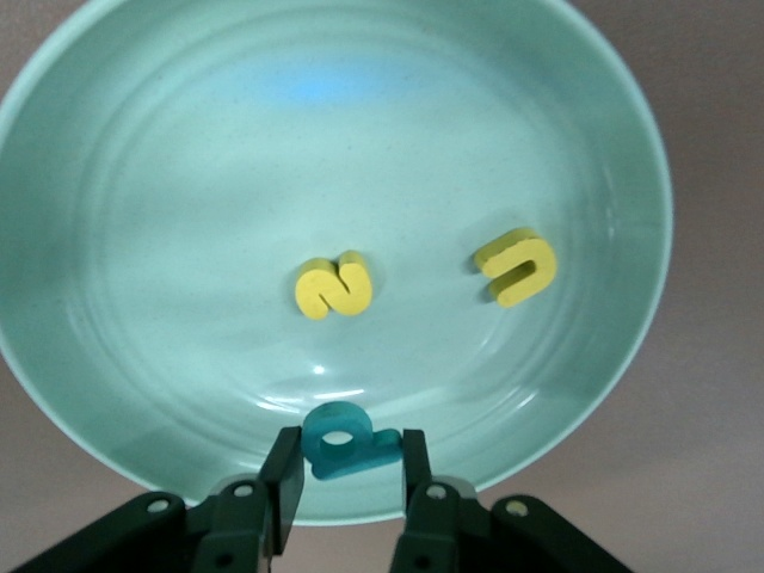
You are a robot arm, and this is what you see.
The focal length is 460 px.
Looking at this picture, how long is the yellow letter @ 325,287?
0.025 m.
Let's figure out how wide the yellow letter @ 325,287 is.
0.018 m.
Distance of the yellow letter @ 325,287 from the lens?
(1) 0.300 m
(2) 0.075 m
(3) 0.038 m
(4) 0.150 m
4
